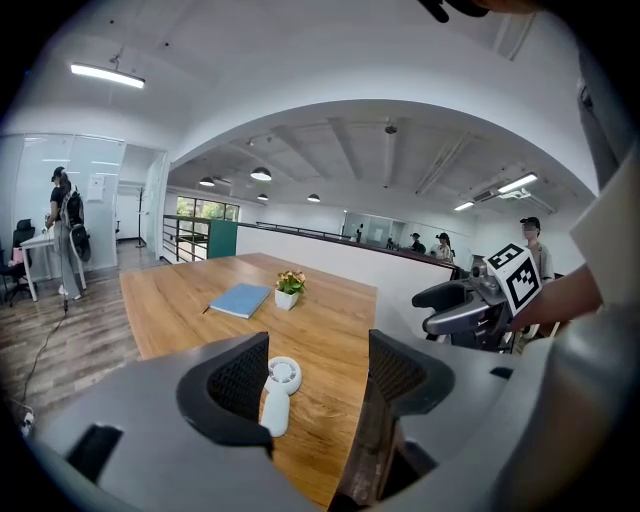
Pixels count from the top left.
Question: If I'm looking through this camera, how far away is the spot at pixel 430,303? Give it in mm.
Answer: 243 millimetres

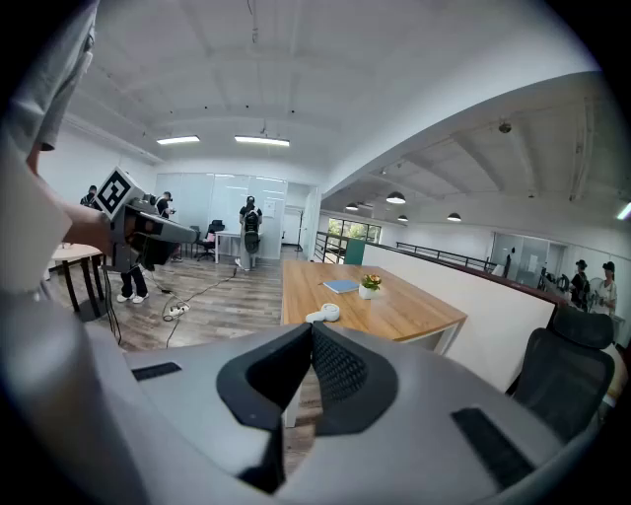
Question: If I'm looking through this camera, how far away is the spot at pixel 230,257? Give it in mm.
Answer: 3818 millimetres

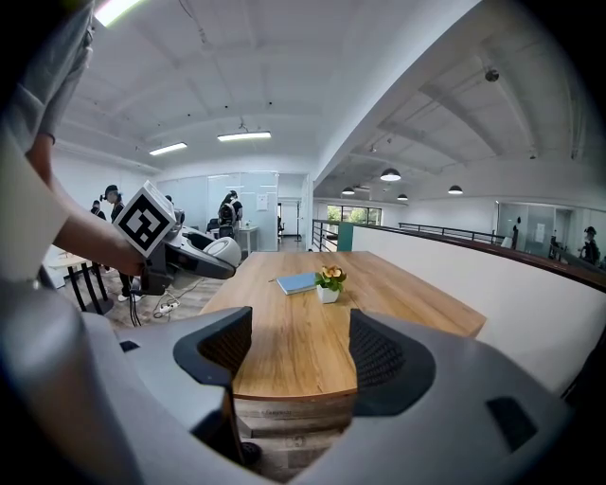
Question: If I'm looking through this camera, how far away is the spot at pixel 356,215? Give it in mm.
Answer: 5595 millimetres

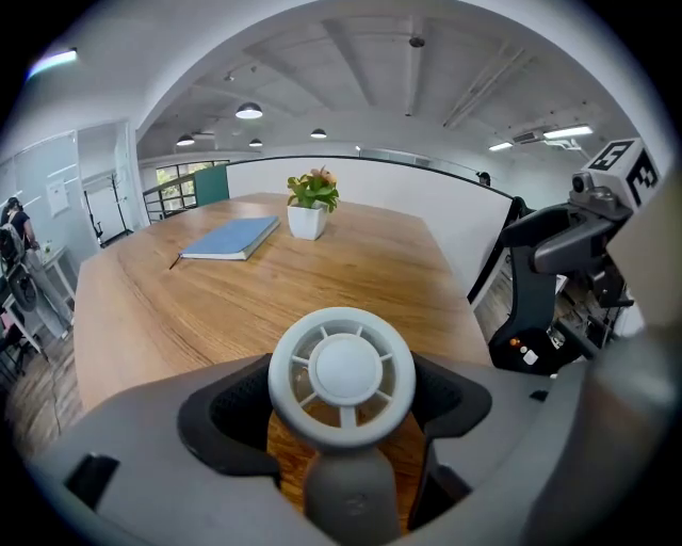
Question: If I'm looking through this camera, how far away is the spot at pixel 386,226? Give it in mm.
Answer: 495 millimetres

